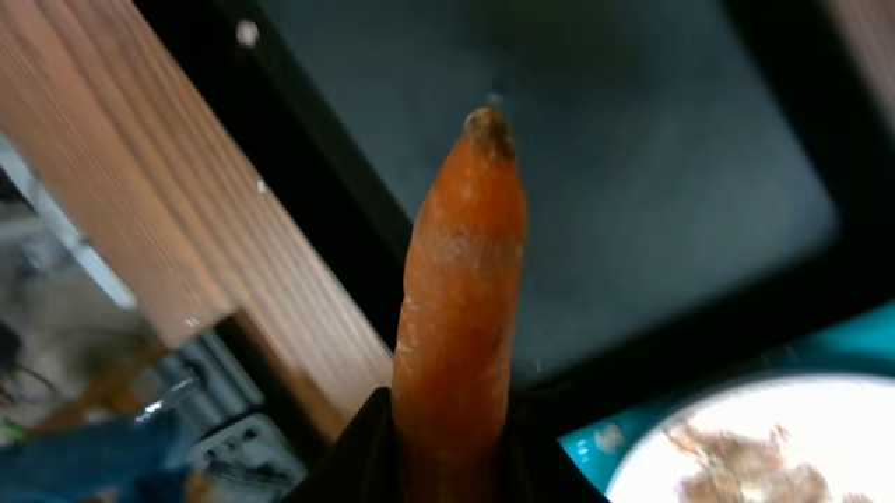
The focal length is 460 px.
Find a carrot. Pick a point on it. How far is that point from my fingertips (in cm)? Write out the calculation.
Where the fingertips would meet: pixel (444, 413), depth ≈ 9.5 cm
Carrot: pixel (470, 228), depth ≈ 6.8 cm
Forward = object depth − fingertip depth = 6.8 − 9.5 = -2.7 cm
Right of the fingertips ≈ 0.4 cm
Down from the fingertips ≈ -3.7 cm
Total distance = √(forward² + right² + down²) = √((-2.7)² + 0.4² + (-3.7)²) = 4.6 cm
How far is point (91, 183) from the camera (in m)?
0.263
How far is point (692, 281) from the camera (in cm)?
19.2
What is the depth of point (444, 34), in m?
0.189
